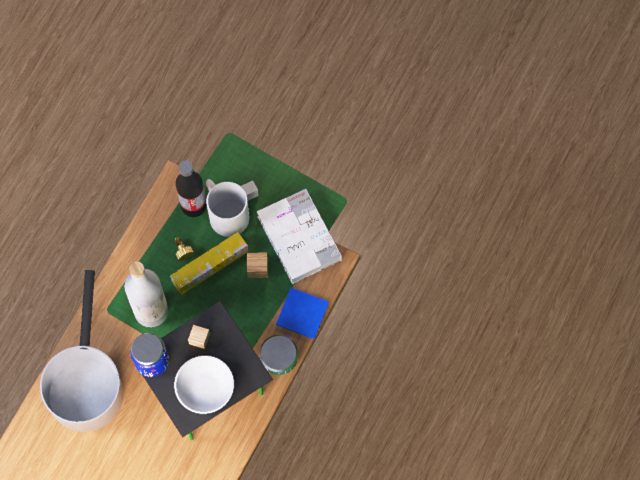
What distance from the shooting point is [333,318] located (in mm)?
4543

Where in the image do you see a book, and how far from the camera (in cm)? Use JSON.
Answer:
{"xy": [299, 236], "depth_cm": 359.0}

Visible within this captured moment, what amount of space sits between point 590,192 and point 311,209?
133.5cm

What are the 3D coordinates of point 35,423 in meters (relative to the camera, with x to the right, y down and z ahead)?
(-0.621, 0.401, 3.484)

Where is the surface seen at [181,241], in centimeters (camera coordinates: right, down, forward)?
(-31.2, 0.3, 359.9)

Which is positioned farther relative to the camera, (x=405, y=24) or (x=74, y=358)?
(x=405, y=24)

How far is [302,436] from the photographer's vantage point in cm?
443.0

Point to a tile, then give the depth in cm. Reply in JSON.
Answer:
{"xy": [302, 313], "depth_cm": 356.0}

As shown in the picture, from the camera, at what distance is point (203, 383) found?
11.006 feet

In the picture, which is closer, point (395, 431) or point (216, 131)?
point (395, 431)

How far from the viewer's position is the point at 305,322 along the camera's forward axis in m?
3.553

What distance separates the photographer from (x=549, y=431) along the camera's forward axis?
443.4cm

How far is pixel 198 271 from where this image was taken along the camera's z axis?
3.552 meters

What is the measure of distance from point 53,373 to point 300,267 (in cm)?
59.2

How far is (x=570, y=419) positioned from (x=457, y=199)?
72.0 centimetres

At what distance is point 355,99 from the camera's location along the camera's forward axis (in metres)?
4.770

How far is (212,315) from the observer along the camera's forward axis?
3408 millimetres

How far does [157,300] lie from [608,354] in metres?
1.608
